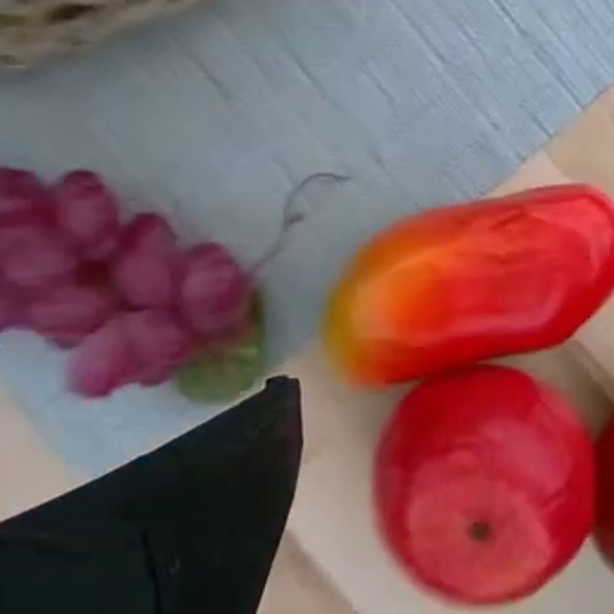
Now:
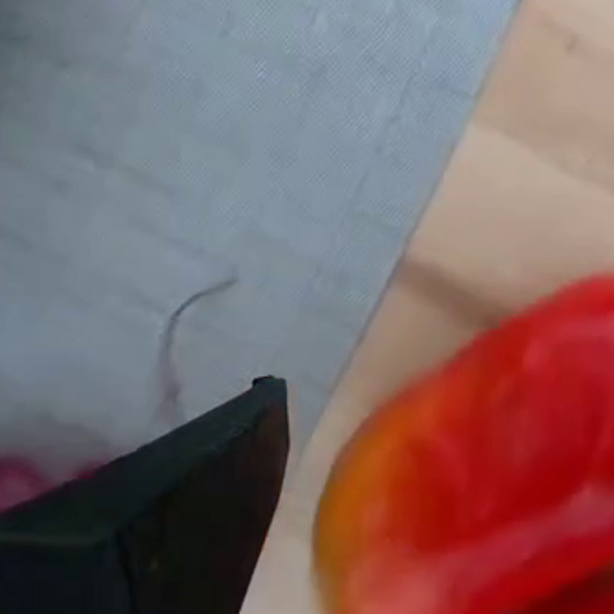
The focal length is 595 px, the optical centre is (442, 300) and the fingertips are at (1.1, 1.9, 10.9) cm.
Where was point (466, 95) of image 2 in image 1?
[546, 131]
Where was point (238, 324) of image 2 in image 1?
[340, 206]
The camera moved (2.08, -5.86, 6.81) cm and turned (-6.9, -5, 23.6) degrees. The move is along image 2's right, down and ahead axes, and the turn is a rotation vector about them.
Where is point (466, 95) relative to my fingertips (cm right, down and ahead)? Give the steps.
Same point in image 1: (546, 131)
Lens distortion: small
Corrected for the turn = (546, 131) rotated by (6.9, 5, -23.6) degrees = (508, 9)
Disparity in y = 9 − 95 = -86 px
Pixels from centre = 9 − 300 = -291 px
Depth = (focal length × move down − pixels from centre × move ahead) / disparity = (595 × (-5.86) − (-291) × 6.81) / (-86) = (-3486.7 − (-1981.71)) / (-86) = -1504.99 / (-86) = 17.5 cm
Right of the camera = (x − centre x) × depth / focal length = (466 − 442) × 17.5 / 595 = 0.7 cm
Down from the camera = (y − centre y) × depth / focal length = (95 − 300) × 17.5 / 595 = -6.0 cm
Offset = (right, down, depth) − fingertips = (0.7, -6.0, 17.5) − (1.1, 1.9, 10.9) = (-0.4, -7.9, 6.6) cm
If I closed now, would that point be between the fingertips? no
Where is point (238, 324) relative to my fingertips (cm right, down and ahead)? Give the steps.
Same point in image 1: (340, 206)
Lens distortion: small
Corrected for the turn = (340, 206) rotated by (6.9, 5, -23.6) degrees = (346, 174)
Disparity in y = 174 − 324 = -150 px
Pixels from centre = 174 − 300 = -126 px
Depth = (focal length × move down − pixels from centre × move ahead) / disparity = (595 × (-5.86) − (-126) × 6.81) / (-150) = (-3486.7 − (-858.06)) / (-150) = -2628.64 / (-150) = 17.5 cm
Right of the camera = (x − centre x) × depth / focal length = (238 − 442) × 17.5 / 595 = -6.0 cm
Down from the camera = (y − centre y) × depth / focal length = (324 − 300) × 17.5 / 595 = 0.7 cm
Offset = (right, down, depth) − fingertips = (-6.0, 0.7, 17.5) − (1.1, 1.9, 10.9) = (-7.1, -1.2, 6.6) cm
If I closed now, would that point be between the fingertips? no
